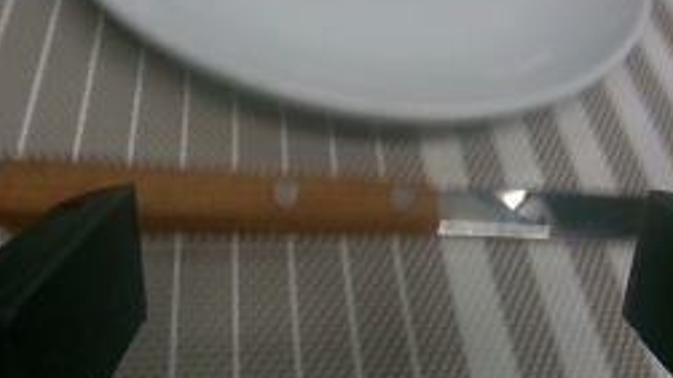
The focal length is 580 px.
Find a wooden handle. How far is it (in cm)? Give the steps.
Location: (191, 199)
Edge pixels: (212, 231), (214, 170)
Apparent size = sqrt((214 - 212)**2 + (231 - 170)**2) = 61 px
Physical size ~ 1.4 cm
Distance from the camera = focal length * physical size / apparent size = 580 * 1.4 / 61 = 13.3 cm
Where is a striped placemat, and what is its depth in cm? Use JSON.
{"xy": [355, 365], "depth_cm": 12.4}
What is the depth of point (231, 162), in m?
0.15
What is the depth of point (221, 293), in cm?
12.8
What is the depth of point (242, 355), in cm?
12.2
